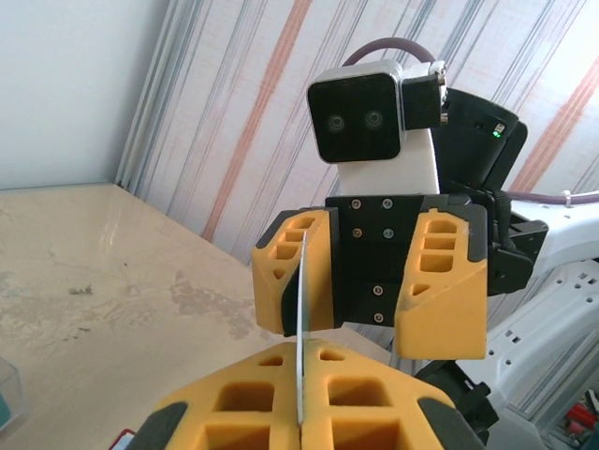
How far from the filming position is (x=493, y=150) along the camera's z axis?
0.23 meters

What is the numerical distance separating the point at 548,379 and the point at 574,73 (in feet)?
1.75

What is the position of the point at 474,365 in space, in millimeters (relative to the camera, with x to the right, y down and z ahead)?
(199, 159, 404)

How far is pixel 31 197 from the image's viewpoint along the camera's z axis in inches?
25.20

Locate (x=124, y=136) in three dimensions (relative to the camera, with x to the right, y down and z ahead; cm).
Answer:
(-42.2, -21.2, 89.2)

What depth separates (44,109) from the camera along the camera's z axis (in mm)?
701

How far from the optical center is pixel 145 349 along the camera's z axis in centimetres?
44.6

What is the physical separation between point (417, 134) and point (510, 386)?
1.160 feet

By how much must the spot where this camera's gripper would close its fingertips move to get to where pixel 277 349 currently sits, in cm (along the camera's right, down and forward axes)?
(-0.5, -0.5, -0.9)

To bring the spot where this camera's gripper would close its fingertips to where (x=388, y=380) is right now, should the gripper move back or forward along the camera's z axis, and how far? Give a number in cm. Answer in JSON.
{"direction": "back", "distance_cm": 2.4}

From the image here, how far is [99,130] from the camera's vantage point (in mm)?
843

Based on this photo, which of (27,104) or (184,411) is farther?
(27,104)

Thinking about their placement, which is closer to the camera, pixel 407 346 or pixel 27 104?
pixel 407 346

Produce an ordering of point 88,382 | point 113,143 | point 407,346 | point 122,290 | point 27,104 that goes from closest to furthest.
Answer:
point 407,346
point 88,382
point 122,290
point 27,104
point 113,143

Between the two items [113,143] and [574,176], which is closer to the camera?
[574,176]

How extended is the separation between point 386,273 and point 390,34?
2.051ft

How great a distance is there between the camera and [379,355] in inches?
26.36

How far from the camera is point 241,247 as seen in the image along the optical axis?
2.763ft

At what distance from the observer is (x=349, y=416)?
0.191ft

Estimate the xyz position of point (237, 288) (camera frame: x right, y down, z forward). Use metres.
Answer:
(-0.107, 0.120, 0.667)

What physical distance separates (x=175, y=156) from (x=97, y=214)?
0.24 m

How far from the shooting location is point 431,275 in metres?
0.12

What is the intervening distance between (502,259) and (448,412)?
0.23 m

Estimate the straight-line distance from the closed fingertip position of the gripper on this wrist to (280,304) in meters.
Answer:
0.03

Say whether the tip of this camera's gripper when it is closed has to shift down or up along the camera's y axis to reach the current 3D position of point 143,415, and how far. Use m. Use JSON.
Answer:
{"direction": "down", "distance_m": 0.162}

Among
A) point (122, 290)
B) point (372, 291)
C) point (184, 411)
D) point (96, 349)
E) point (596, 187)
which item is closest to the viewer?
point (184, 411)

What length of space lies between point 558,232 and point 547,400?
0.54m
